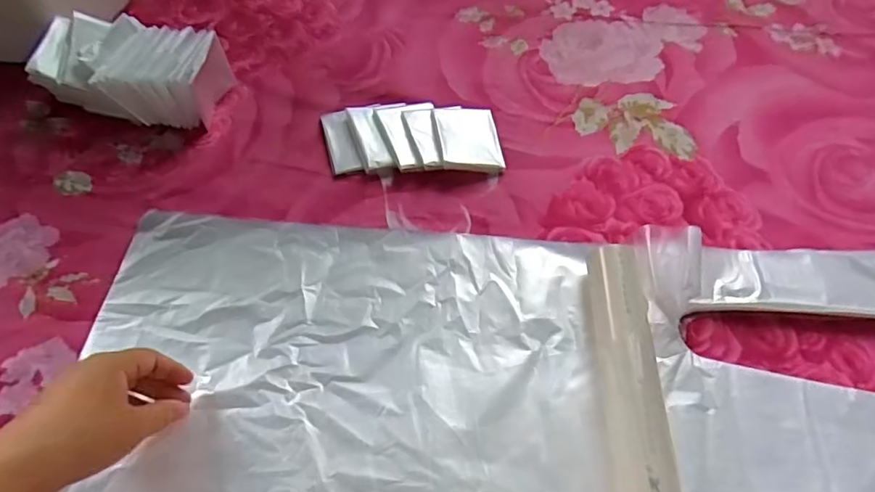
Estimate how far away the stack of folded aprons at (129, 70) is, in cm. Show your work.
Endpoints: (34, 51), (232, 88)
True span ≈ 21.2 cm
Span in pixels = sqrt((232 - 34)^2 + (88 - 51)^2) = 201 px
Focal length ≈ 550 px
Distance from the camera = focal length * true span / span in pixels = 550 * 21.2 / 201 = 58.0 cm
